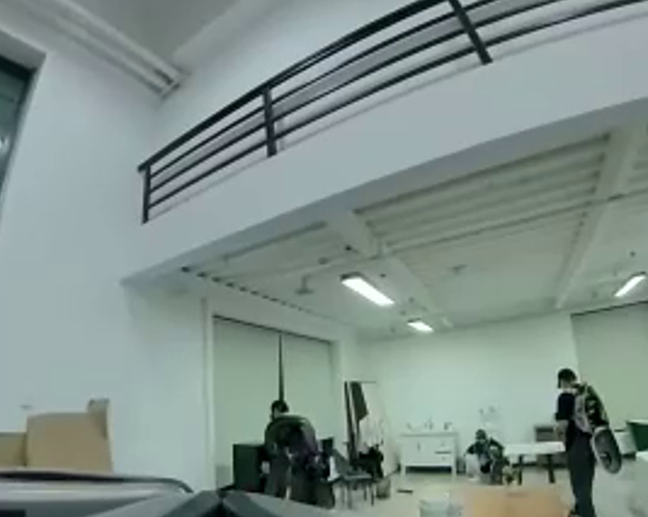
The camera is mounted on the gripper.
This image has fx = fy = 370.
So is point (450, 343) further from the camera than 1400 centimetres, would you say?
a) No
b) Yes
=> a) No
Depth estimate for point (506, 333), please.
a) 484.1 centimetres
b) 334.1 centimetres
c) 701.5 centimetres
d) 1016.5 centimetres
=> c) 701.5 centimetres
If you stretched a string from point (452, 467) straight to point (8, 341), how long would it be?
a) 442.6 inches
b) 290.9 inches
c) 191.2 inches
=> b) 290.9 inches
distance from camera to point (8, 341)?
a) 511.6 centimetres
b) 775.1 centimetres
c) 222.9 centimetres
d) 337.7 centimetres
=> c) 222.9 centimetres
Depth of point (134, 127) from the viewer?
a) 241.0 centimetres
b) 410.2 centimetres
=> b) 410.2 centimetres
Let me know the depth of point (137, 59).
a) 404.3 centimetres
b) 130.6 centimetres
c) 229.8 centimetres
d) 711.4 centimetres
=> a) 404.3 centimetres
